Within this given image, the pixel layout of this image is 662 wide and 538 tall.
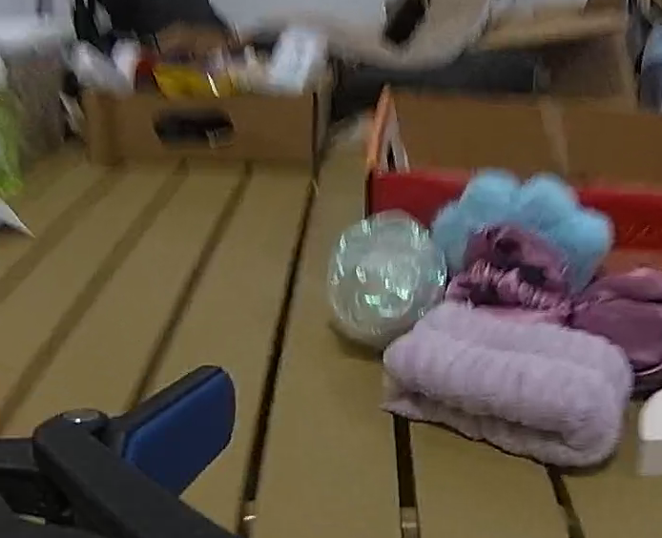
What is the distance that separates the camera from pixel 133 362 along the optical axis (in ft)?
1.129

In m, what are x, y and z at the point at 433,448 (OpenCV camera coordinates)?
(0.041, 0.075, 0.287)

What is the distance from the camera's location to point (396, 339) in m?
0.336

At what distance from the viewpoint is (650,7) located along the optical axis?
1.007 meters

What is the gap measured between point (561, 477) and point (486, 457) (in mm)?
32

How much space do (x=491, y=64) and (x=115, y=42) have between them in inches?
20.72

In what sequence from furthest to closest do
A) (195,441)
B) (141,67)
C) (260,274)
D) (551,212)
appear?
(141,67)
(260,274)
(551,212)
(195,441)

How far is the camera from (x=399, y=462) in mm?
286

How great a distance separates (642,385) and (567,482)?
6.9 centimetres

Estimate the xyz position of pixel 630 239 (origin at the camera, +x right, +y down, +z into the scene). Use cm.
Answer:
(17.4, -1.5, 38.8)

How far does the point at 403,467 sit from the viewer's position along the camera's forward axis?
28.2 centimetres

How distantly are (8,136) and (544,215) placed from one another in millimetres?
453

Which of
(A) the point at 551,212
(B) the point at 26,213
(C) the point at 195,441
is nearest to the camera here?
(C) the point at 195,441

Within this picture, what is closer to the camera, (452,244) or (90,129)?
(452,244)

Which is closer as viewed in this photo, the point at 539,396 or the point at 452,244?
the point at 539,396

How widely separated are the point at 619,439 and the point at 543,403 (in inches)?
2.07

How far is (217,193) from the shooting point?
568 millimetres

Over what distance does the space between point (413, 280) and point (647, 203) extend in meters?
0.154

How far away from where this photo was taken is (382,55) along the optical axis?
74.7 cm

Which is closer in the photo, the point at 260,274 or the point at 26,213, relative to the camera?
the point at 260,274

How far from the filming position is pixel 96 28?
0.936m

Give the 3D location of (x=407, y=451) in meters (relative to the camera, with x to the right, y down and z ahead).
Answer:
(0.030, 0.077, 0.291)

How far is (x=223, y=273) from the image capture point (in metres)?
0.436
